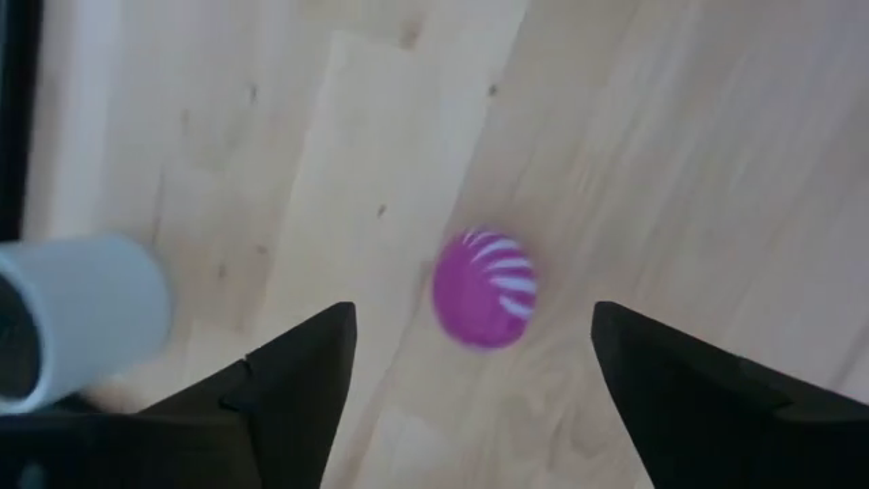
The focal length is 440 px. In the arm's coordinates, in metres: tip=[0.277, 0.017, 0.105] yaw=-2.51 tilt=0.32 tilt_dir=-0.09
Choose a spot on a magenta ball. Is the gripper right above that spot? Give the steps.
Magenta ball: at (485, 288)
Where the gripper would land: (508, 268)
Offset right in the picture ≈ -0.010 m
Offset up in the picture ≈ -0.008 m
Picture right, in the arm's axes = (cos(yaw), sin(yaw)) = (cos(-2.51), sin(-2.51)) = (-0.807, -0.590)
Picture up, in the arm's axes = (-sin(yaw), cos(yaw)) = (0.590, -0.807)
Move = offset right × picture right + offset up × picture up = -0.010 × (-0.807, -0.590) + (-0.008) × (0.590, -0.807) = (0.003, 0.012) m
Goal = tip + move = (0.277, 0.017) + (0.003, 0.012) = (0.280, 0.029) m
Distance to move = √(0.003² + 0.012²) = 0.012 m
Lined up (within 0.02 m)? 0.012 < 0.02, so yes
